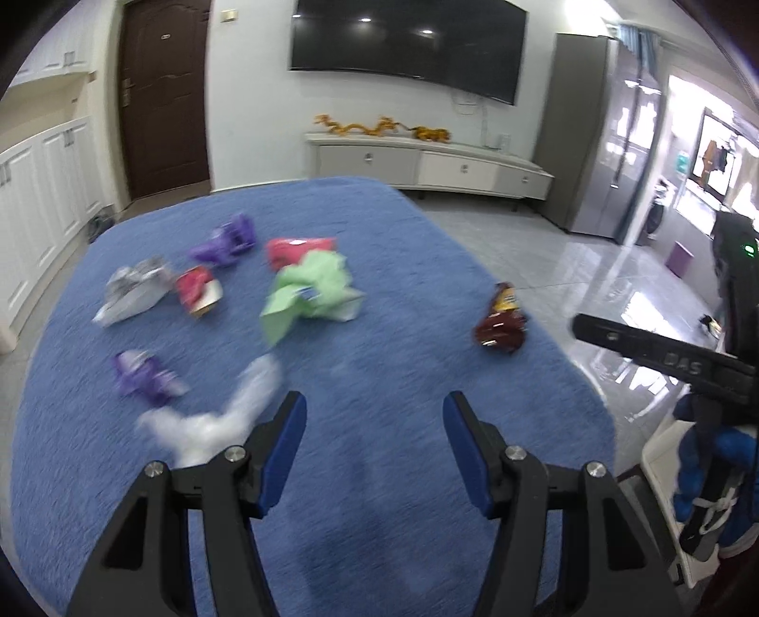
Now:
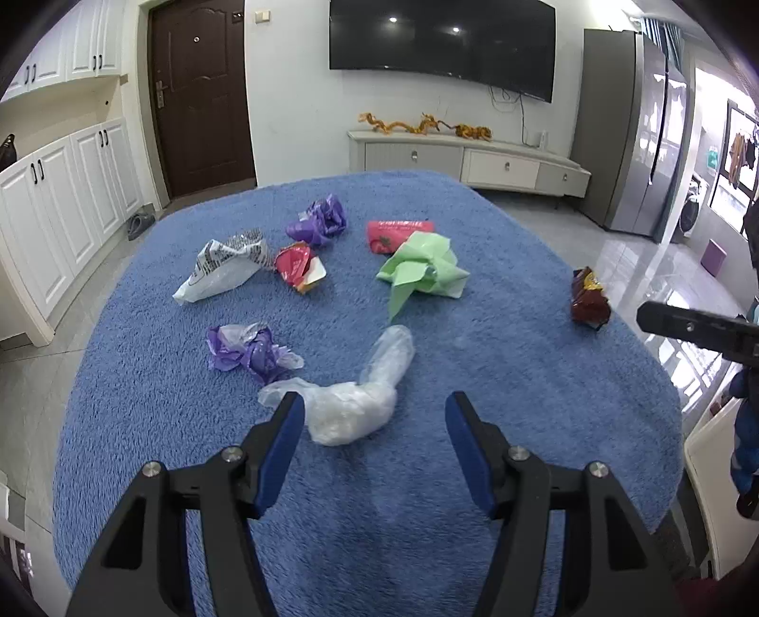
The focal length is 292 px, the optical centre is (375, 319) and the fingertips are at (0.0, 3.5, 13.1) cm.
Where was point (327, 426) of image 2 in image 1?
[187, 454]
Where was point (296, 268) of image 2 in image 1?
[191, 293]
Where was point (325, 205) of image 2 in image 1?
[235, 222]
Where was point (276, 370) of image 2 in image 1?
[162, 396]
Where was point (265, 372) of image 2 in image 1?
[154, 397]
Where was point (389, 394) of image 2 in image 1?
[241, 426]
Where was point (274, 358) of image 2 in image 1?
[157, 386]
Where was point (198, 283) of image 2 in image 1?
[114, 307]
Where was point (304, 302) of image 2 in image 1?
[199, 325]
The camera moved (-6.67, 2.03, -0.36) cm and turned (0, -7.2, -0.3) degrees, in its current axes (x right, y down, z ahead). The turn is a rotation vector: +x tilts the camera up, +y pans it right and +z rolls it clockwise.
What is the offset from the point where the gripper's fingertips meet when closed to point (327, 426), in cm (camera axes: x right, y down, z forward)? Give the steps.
Same point in image 1: (187, 454)
Lens distortion: too large to triangulate
Depth ≈ 14.8 cm
Right of the camera ≈ -2.6 cm
Down from the camera ≈ 5.8 cm
Offset = (right, down, depth) - fingertips = (-2.6, 5.8, 14.8) - (0.0, 3.5, 13.1) = (-2.6, 2.3, 1.7) cm
Between the fingers? no
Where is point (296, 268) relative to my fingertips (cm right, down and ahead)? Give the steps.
Same point in image 1: (191, 293)
Lens distortion: too large to triangulate
Depth ≈ 25.1 cm
Right of the camera ≈ -7.1 cm
Down from the camera ≈ -4.6 cm
Offset = (right, down, depth) - fingertips = (-7.1, -4.6, 25.1) - (0.0, 3.5, 13.1) = (-7.1, -8.1, 12.0) cm
Between the fingers? no
